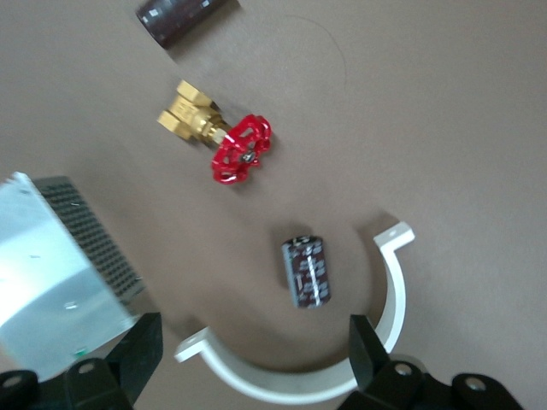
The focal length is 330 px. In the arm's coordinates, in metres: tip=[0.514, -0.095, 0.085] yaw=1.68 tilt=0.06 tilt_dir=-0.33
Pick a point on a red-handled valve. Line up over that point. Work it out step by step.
Red-handled valve: pixel (231, 144)
Spot straight below the gripper: (266, 270)
Error right in the image ≈ -0.017 m
Error up in the image ≈ 0.095 m
Image right, in the arm's axes = (cos(yaw), sin(yaw)) = (cos(1.68), sin(1.68)) = (-0.109, 0.994)
Image up, in the arm's axes = (-sin(yaw), cos(yaw)) = (-0.994, -0.109)
Move = error right · image right + error up · image up = -0.017 · (-0.109, 0.994) + 0.095 · (-0.994, -0.109) = (-0.093, -0.027) m
Target = tip + move = (0.514, -0.095) + (-0.093, -0.027) = (0.421, -0.122) m
Length of the move = √((-0.093)² + (-0.027)²) = 0.097 m
Lined up already (within 0.02 m)? 0.097 ≥ 0.02, so no
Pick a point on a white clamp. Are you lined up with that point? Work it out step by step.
White clamp: pixel (392, 320)
Spot straight below the gripper: (266, 270)
Error right in the image ≈ 0.092 m
Error up in the image ≈ -0.031 m
Image right, in the arm's axes = (cos(yaw), sin(yaw)) = (cos(1.68), sin(1.68)) = (-0.109, 0.994)
Image up, in the arm's axes = (-sin(yaw), cos(yaw)) = (-0.994, -0.109)
Move = error right · image right + error up · image up = 0.092 · (-0.109, 0.994) + (-0.031) · (-0.994, -0.109) = (0.021, 0.095) m
Target = tip + move = (0.514, -0.095) + (0.021, 0.095) = (0.535, 0.000) m
Length of the move = √(0.021² + 0.095²) = 0.097 m
Lined up (within 0.02 m)? 0.097 ≥ 0.02, so no
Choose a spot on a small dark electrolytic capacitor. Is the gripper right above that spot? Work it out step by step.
Small dark electrolytic capacitor: pixel (306, 271)
Spot straight below the gripper: (266, 270)
Error right in the image ≈ 0.030 m
Error up in the image ≈ 0.007 m
Image right, in the arm's axes = (cos(yaw), sin(yaw)) = (cos(1.68), sin(1.68)) = (-0.109, 0.994)
Image up, in the arm's axes = (-sin(yaw), cos(yaw)) = (-0.994, -0.109)
Move = error right · image right + error up · image up = 0.030 · (-0.109, 0.994) + 0.007 · (-0.994, -0.109) = (-0.010, 0.029) m
Target = tip + move = (0.514, -0.095) + (-0.010, 0.029) = (0.504, -0.066) m
Length of the move = √((-0.010)² + 0.029²) = 0.031 m
Lined up (within 0.02 m)? 0.031 ≥ 0.02, so no
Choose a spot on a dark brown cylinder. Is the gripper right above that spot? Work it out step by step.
Dark brown cylinder: pixel (179, 17)
Spot straight below the gripper: (266, 270)
Error right in the image ≈ -0.053 m
Error up in the image ≈ 0.180 m
Image right, in the arm's axes = (cos(yaw), sin(yaw)) = (cos(1.68), sin(1.68)) = (-0.109, 0.994)
Image up, in the arm's axes = (-sin(yaw), cos(yaw)) = (-0.994, -0.109)
Move = error right · image right + error up · image up = -0.053 · (-0.109, 0.994) + 0.180 · (-0.994, -0.109) = (-0.173, -0.072) m
Target = tip + move = (0.514, -0.095) + (-0.173, -0.072) = (0.341, -0.167) m
Length of the move = √((-0.173)² + (-0.072)²) = 0.187 m
Lined up (within 0.02 m)? 0.187 ≥ 0.02, so no
